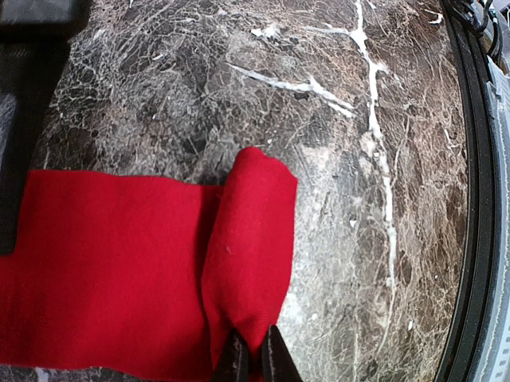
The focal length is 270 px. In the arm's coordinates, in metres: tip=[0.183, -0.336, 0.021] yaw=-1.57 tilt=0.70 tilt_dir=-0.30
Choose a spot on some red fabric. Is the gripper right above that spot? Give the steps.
Red fabric: pixel (131, 274)
Going straight down, the gripper lands at: (245, 325)
Error right in the picture: about -0.044 m
Error up in the picture: about 0.021 m
Picture right, in the arm's axes = (cos(yaw), sin(yaw)) = (cos(-1.57), sin(-1.57)) = (0.001, -1.000)
Picture up, in the arm's axes = (-sin(yaw), cos(yaw)) = (1.000, 0.001)
Move = error right * picture right + error up * picture up = -0.044 * (0.001, -1.000) + 0.021 * (1.000, 0.001) = (0.021, 0.044) m
Goal = tip + move = (0.183, -0.336) + (0.021, 0.044) = (0.204, -0.292) m
Length of the move = sqrt(0.021^2 + 0.044^2) = 0.049 m
Lined up (within 0.02 m)? 0.049 >= 0.02, so no
